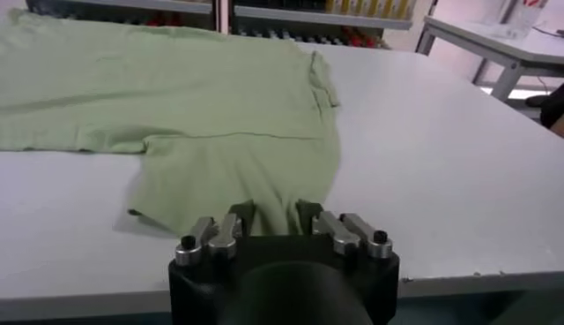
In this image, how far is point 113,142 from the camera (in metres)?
0.365

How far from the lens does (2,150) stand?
337mm
